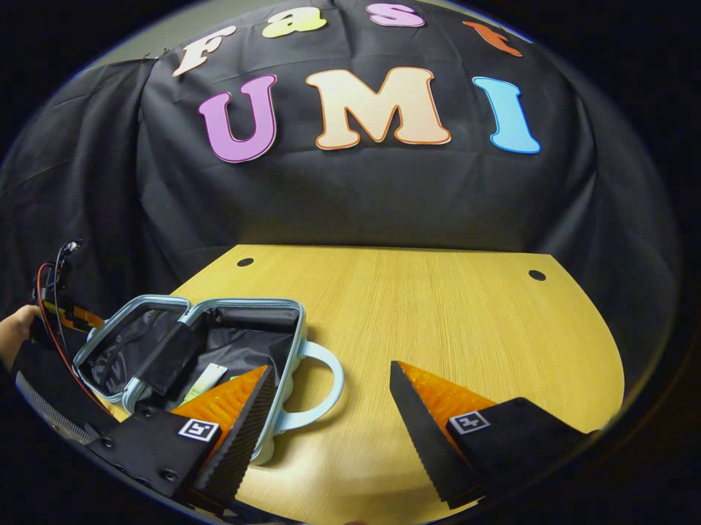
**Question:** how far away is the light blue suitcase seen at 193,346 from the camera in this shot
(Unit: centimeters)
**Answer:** 32.3cm

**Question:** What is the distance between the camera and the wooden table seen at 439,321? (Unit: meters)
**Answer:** 0.430m

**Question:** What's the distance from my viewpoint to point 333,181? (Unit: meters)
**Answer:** 0.631m

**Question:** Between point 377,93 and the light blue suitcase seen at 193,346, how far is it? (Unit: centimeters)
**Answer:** 80.6cm

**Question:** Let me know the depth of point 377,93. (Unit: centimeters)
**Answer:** 48.7cm

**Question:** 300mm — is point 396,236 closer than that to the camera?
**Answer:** No

